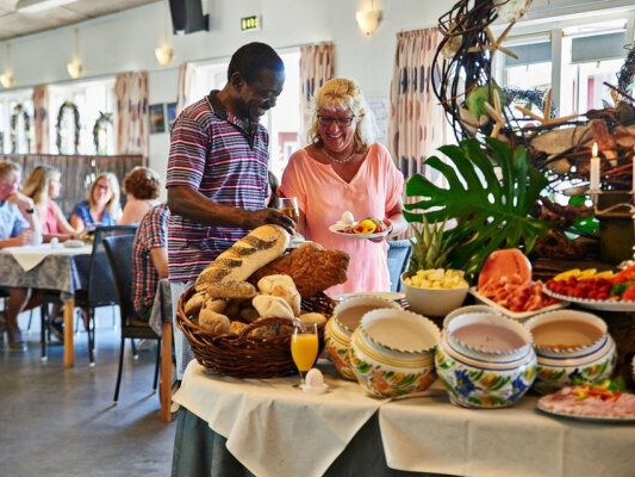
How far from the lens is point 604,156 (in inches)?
80.3

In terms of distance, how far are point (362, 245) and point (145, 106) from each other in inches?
349

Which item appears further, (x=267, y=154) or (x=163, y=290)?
(x=163, y=290)

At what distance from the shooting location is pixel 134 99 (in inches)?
462

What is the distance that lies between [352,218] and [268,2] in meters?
7.18

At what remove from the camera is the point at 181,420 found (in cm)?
207

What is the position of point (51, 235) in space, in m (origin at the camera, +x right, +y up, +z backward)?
(-2.28, 0.03, -7.45)

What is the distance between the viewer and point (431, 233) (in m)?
2.15

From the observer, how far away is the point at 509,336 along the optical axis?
175cm

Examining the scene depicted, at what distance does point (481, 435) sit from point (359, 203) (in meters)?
1.81

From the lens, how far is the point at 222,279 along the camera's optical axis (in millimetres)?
2056

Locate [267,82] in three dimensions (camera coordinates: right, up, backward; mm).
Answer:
(-157, 487, -2718)

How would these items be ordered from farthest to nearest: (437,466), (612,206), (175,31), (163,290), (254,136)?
(175,31), (163,290), (254,136), (612,206), (437,466)

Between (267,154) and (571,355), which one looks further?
(267,154)

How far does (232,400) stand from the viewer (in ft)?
6.07

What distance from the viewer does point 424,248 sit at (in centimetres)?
215

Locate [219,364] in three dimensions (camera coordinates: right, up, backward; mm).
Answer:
(-220, -283, -1950)

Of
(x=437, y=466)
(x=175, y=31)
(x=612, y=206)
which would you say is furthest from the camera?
(x=175, y=31)

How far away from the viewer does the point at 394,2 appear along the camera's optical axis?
8463mm

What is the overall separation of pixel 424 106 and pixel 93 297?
3657mm

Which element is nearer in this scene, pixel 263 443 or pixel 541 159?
pixel 263 443

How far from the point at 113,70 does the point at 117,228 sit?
708 cm

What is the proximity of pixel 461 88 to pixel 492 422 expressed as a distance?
1.15m
